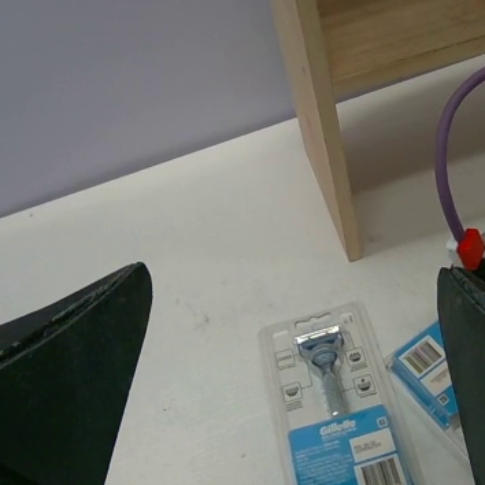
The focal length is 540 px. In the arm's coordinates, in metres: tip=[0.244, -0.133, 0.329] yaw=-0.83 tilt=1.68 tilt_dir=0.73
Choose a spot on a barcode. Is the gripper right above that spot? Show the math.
Barcode: pixel (378, 477)
Going straight down, the gripper lands: below the picture
Offset right in the picture ≈ 0.001 m
Offset up in the picture ≈ 0.050 m
Picture right, in the arm's axes = (cos(yaw), sin(yaw)) = (cos(-0.83), sin(-0.83)) = (0.675, -0.738)
Picture up, in the arm's axes = (-sin(yaw), cos(yaw)) = (0.738, 0.675)
Move = offset right × picture right + offset up × picture up = 0.001 × (0.675, -0.738) + 0.050 × (0.738, 0.675) = (0.038, 0.033) m
Goal = tip + move = (0.244, -0.133) + (0.038, 0.033) = (0.282, -0.100) m
Length of the move = √(0.038² + 0.033²) = 0.050 m
Lined up (within 0.02 m)? 0.050 ≥ 0.02, so no
